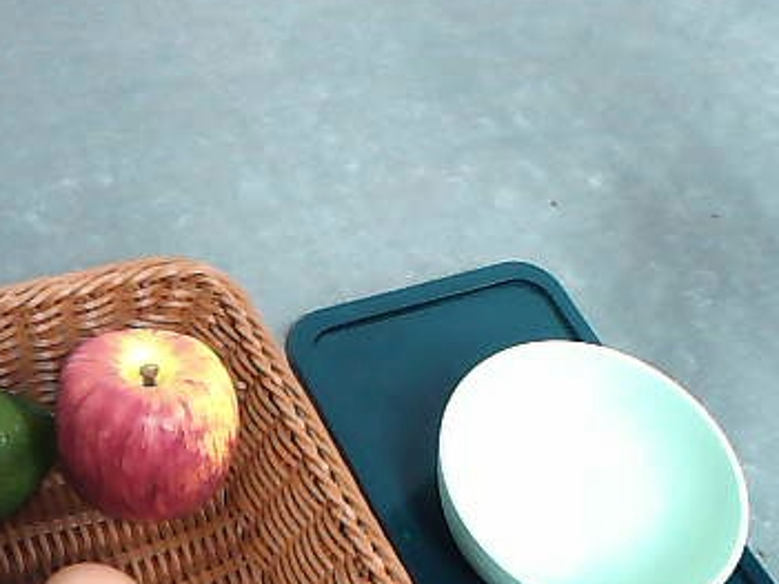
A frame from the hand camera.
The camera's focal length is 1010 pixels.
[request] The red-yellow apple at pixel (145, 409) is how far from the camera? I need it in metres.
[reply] 0.375 m
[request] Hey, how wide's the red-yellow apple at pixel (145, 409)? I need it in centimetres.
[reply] 6.6 cm
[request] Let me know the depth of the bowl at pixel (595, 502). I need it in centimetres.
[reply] 48.9 cm
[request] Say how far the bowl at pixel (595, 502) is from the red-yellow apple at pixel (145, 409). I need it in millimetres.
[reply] 226 mm
